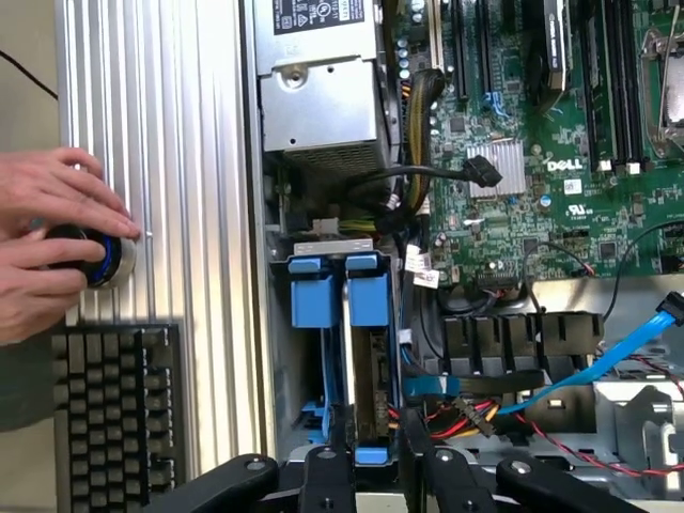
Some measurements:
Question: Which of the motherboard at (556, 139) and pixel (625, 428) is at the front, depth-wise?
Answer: pixel (625, 428)

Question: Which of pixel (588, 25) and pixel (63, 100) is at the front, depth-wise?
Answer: pixel (588, 25)

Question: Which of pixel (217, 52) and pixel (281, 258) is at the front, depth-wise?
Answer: pixel (281, 258)

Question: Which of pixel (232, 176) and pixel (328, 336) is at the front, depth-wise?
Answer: pixel (328, 336)

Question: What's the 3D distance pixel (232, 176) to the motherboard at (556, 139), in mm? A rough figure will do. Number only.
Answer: 295

